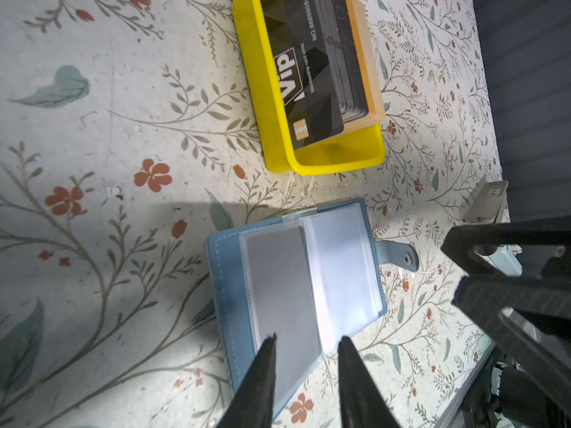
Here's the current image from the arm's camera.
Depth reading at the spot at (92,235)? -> About 11.7 cm.
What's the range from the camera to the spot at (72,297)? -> About 11.2 cm.
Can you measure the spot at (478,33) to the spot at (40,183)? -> About 79.6 cm.
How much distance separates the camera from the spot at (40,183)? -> About 11.0 cm.
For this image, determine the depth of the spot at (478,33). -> About 52.7 cm.
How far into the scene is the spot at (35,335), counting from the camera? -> About 10.5 cm.
